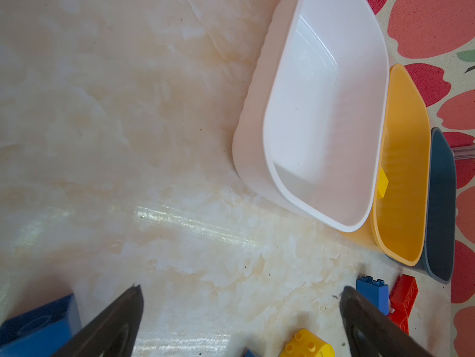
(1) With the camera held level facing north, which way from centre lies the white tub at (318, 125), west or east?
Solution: east
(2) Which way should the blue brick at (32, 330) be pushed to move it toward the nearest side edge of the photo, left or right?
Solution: left
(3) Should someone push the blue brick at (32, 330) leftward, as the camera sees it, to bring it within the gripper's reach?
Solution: no
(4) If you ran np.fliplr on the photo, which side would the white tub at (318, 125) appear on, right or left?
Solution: left
